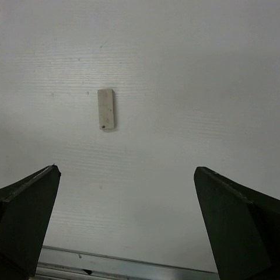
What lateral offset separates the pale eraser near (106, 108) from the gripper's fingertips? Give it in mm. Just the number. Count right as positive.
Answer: -26
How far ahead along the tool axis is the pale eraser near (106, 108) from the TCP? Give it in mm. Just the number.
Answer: 151
